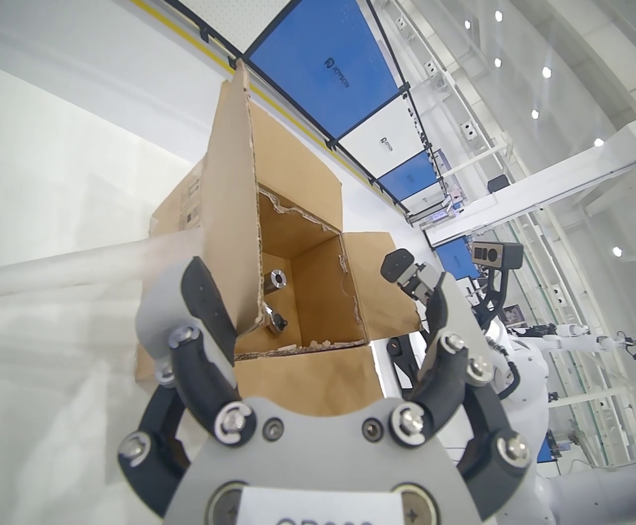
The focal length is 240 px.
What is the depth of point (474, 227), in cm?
641.8
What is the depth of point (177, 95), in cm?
129.0
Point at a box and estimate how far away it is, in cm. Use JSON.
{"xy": [266, 203], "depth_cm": 37.3}
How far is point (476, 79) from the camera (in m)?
7.13
